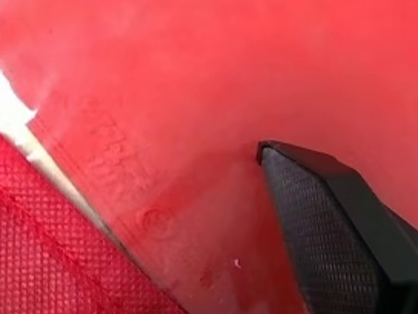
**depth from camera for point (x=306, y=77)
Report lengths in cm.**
Roughly 13.1 cm.

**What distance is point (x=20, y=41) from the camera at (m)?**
Looks like 0.120 m.

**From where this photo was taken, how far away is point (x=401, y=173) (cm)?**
13.5 cm, roughly.

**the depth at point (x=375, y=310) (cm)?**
Around 8.8 cm.

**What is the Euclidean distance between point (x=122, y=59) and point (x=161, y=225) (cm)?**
approx 3.5 cm

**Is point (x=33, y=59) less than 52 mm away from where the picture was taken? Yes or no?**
no

